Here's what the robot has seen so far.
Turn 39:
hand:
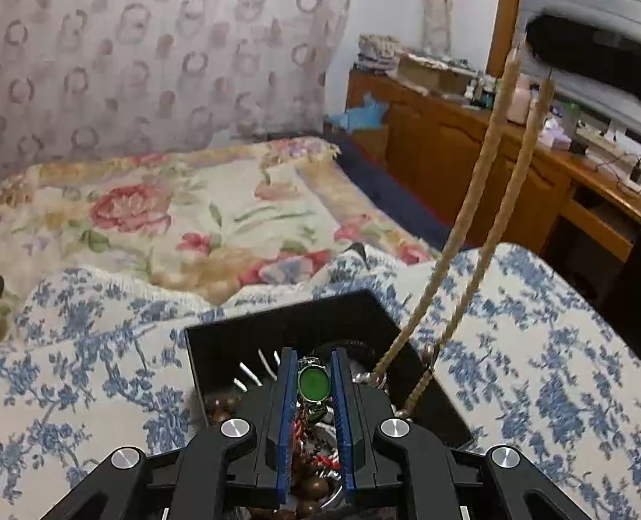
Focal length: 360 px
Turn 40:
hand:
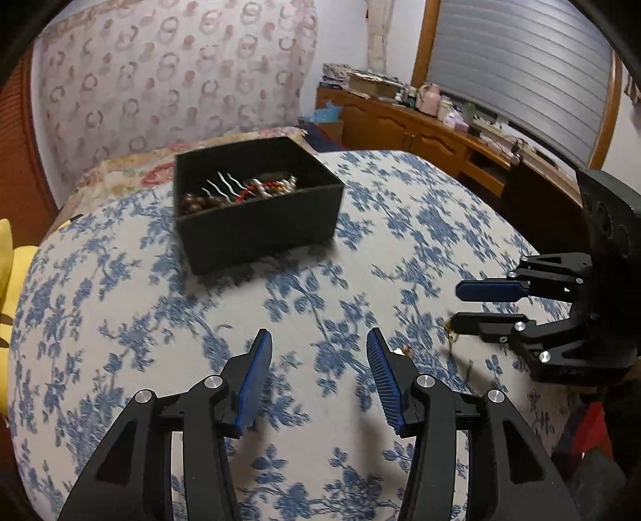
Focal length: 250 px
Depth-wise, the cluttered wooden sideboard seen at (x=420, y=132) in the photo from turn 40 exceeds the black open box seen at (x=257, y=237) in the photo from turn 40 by 40.8 inches.
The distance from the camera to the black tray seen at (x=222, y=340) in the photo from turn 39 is 8.3 inches.
